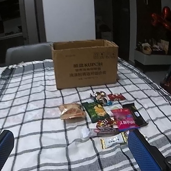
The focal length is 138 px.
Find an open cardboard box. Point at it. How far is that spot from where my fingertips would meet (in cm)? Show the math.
Where the fingertips would meet: pixel (70, 128), depth ≈ 13.1 cm
Open cardboard box: pixel (86, 64), depth ≈ 46.9 cm
Forward = object depth - fingertip depth = 46.9 - 13.1 = 33.8 cm
Right of the fingertips ≈ 5.3 cm
Down from the fingertips ≈ -13.1 cm
Straight-line distance = √(forward² + right² + down²) = √(33.8² + 5.3² + (-13.1)²) = 36.6 cm
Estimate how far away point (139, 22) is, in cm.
220.6
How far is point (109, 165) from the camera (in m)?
0.236
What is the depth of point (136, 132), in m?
0.097
